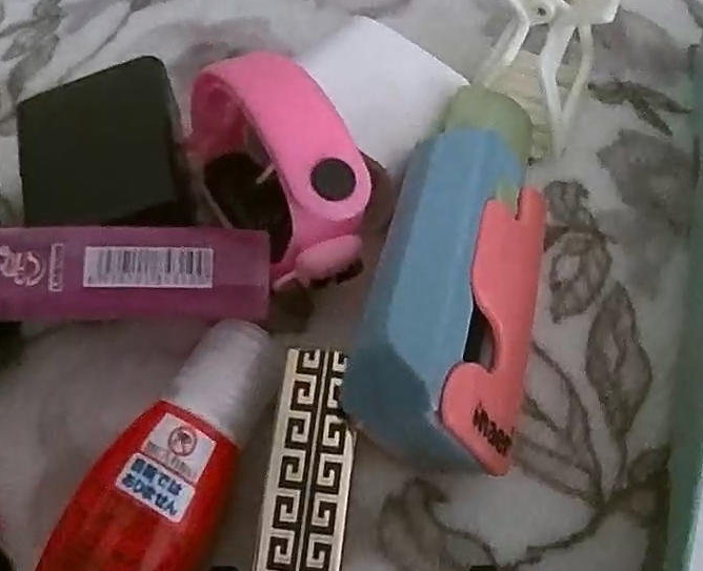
Input: Find how much deeper the point at column 187, row 12 is than the point at column 352, row 231 in this image.
Output: 9.9 centimeters.
Input: Give the depth of the point at column 305, row 31 relative to the camera.
Output: 21.2 centimeters.
Input: If you stretched a string from the point at column 187, row 12 straight to the point at column 217, row 84, how long would it be?
Output: 11.3 centimeters.
Input: Range to the point at column 384, row 4?
Output: 22.0 centimeters.
Input: What's the range from the camera to the point at column 298, row 202?
Output: 11.5 centimeters.
Input: Which of these is closer to the viewer: the point at column 217, row 84 or the point at column 126, row 522?
Output: The point at column 126, row 522.
Input: Distance from the point at column 298, row 202 to the point at column 305, row 31?
Output: 12.2 centimeters.
Input: Find the distance between the point at column 352, row 231 and the point at column 384, row 4.
Output: 13.5 centimeters.
